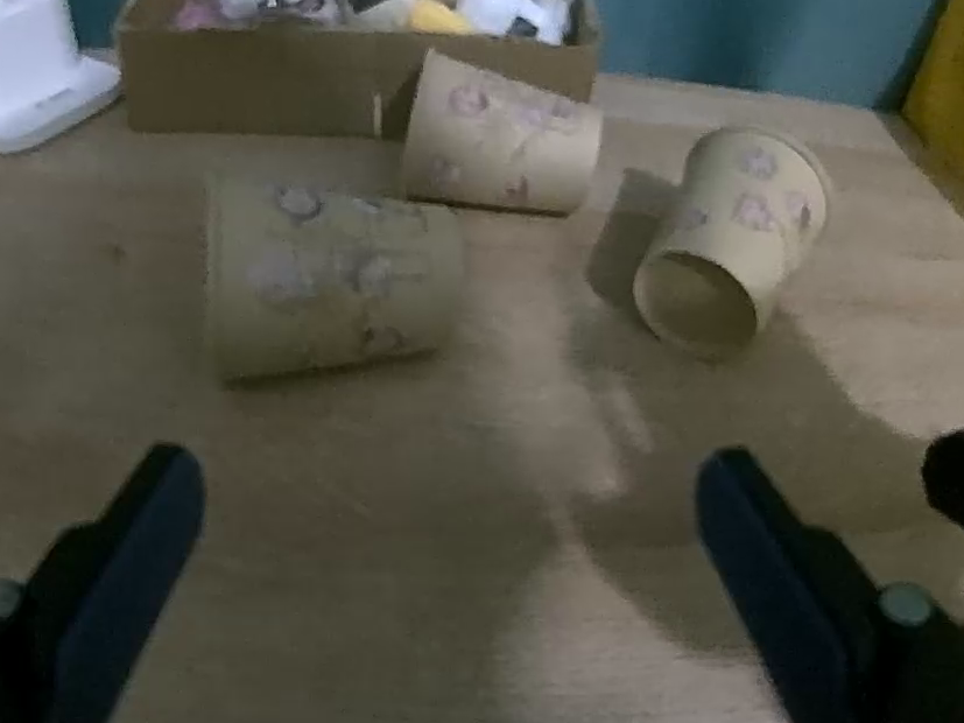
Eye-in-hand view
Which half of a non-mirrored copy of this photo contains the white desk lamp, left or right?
left
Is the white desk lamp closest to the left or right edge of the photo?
left
